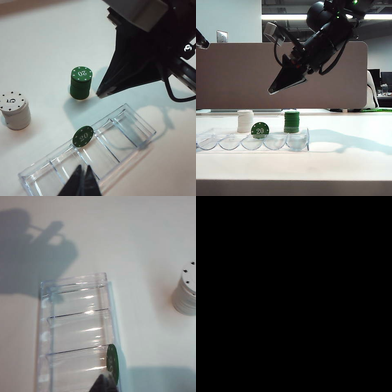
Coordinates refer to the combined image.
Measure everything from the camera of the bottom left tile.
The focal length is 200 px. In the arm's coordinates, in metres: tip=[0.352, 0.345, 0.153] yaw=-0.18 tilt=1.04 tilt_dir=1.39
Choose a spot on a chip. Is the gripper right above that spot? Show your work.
Chip: at (113, 364)
Where the gripper would land: (114, 389)
Error right in the image ≈ -0.001 m
Error up in the image ≈ 0.018 m
Image right, in the arm's axes = (cos(yaw), sin(yaw)) = (cos(-0.18), sin(-0.18)) = (0.984, -0.179)
Image up, in the arm's axes = (-sin(yaw), cos(yaw)) = (0.179, 0.984)
Move = error right × image right + error up × image up = -0.001 × (0.984, -0.179) + 0.018 × (0.179, 0.984) = (0.002, 0.018) m
Target = tip + move = (0.352, 0.345) + (0.002, 0.018) = (0.354, 0.363) m
Length of the move = √(0.002² + 0.018²) = 0.018 m
Lined up (within 0.02 m)? 0.018 < 0.02, so yes
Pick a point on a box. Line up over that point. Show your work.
Box: at (74, 313)
Where the gripper would land: (114, 389)
Error right in the image ≈ -0.052 m
Error up in the image ≈ 0.081 m
Image right, in the arm's axes = (cos(yaw), sin(yaw)) = (cos(-0.18), sin(-0.18)) = (0.984, -0.179)
Image up, in the arm's axes = (-sin(yaw), cos(yaw)) = (0.179, 0.984)
Move = error right × image right + error up × image up = -0.052 × (0.984, -0.179) + 0.081 × (0.179, 0.984) = (-0.037, 0.089) m
Target = tip + move = (0.352, 0.345) + (-0.037, 0.089) = (0.315, 0.434) m
Length of the move = √((-0.037)² + 0.089²) = 0.096 m
Already lined up (within 0.02 m)? 0.096 ≥ 0.02, so no
